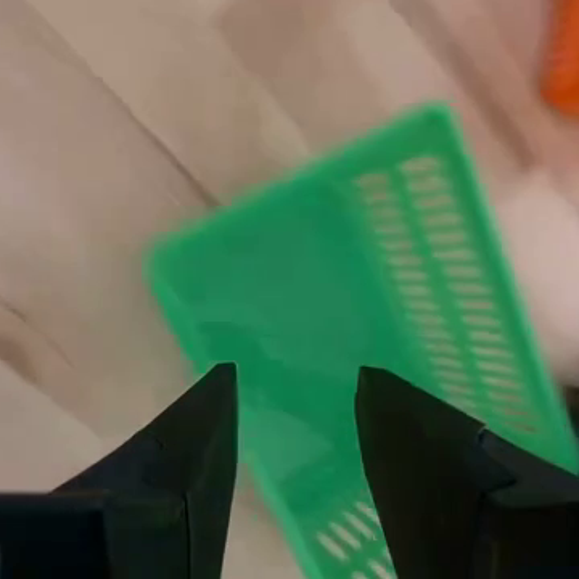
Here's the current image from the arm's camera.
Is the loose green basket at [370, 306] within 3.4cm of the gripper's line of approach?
Nope
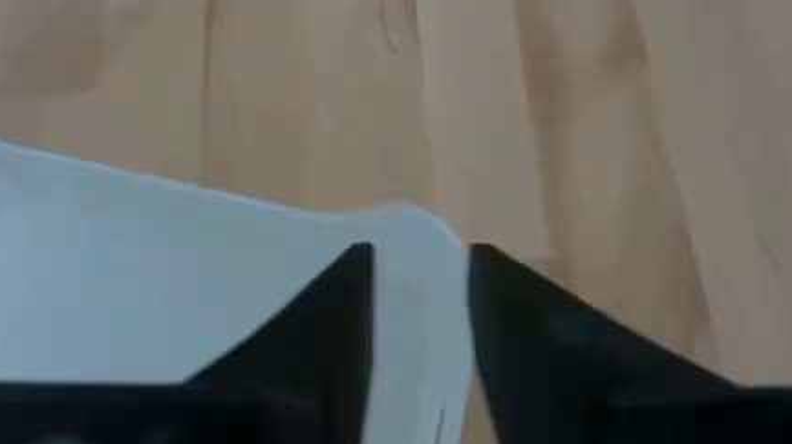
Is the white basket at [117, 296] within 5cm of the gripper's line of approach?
Nope
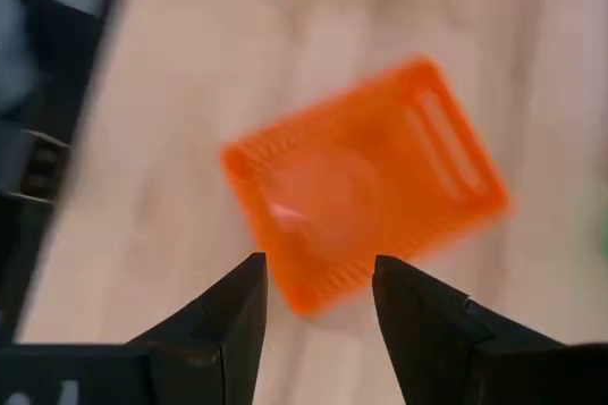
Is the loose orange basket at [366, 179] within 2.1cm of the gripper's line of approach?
Nope
